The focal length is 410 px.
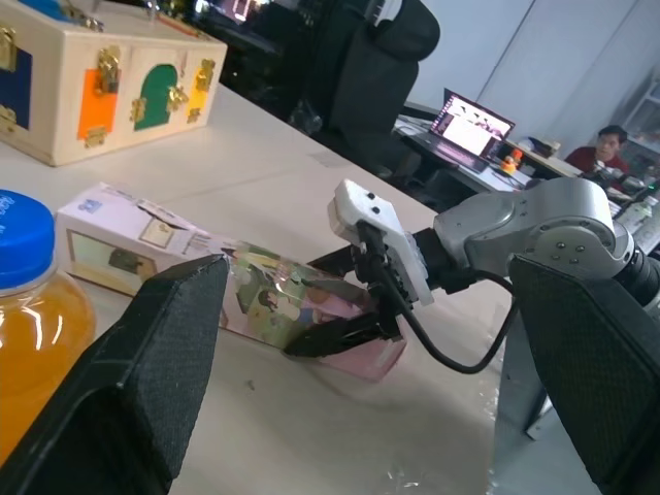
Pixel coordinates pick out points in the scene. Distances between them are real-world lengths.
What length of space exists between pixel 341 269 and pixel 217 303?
0.24m

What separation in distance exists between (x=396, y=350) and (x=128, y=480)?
25.8cm

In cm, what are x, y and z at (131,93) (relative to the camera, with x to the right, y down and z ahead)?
(-20.8, -16.3, 41.9)

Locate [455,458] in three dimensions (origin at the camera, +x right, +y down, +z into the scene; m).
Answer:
(0.090, 0.151, 0.290)

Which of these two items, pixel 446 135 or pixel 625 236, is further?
pixel 446 135

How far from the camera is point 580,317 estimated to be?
7.4 centimetres

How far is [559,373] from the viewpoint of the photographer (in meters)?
0.08

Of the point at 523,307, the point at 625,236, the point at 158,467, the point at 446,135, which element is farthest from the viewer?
the point at 446,135

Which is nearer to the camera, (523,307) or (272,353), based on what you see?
(523,307)

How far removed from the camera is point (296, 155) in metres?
0.68

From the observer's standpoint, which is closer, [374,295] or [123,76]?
[374,295]

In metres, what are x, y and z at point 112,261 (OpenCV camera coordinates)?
(-0.145, 0.008, 0.270)

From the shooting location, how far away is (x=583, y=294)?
7.4cm

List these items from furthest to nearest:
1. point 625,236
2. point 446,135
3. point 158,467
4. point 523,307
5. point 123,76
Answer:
1. point 446,135
2. point 123,76
3. point 625,236
4. point 523,307
5. point 158,467

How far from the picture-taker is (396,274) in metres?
0.28

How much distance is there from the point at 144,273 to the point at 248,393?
10.6cm

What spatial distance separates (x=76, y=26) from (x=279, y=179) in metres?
0.28

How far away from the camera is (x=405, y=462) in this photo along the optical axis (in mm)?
270

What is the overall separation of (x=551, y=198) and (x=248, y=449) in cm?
25.3

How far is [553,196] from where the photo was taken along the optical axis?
27.7 cm

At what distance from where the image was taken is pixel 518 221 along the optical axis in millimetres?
281

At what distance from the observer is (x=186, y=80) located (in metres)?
0.49

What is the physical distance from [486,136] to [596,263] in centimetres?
141.4
